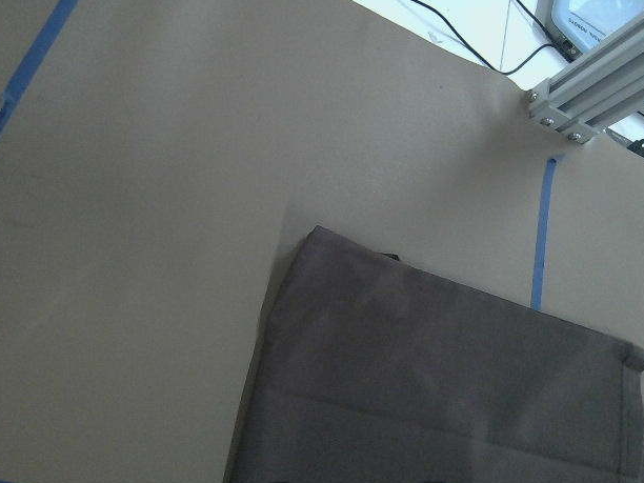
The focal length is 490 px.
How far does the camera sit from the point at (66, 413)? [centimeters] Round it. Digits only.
26
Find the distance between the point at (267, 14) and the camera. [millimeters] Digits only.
378
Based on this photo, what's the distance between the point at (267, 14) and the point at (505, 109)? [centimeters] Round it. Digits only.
22
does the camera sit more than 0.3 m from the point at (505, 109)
Yes.
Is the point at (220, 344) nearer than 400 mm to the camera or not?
Yes.
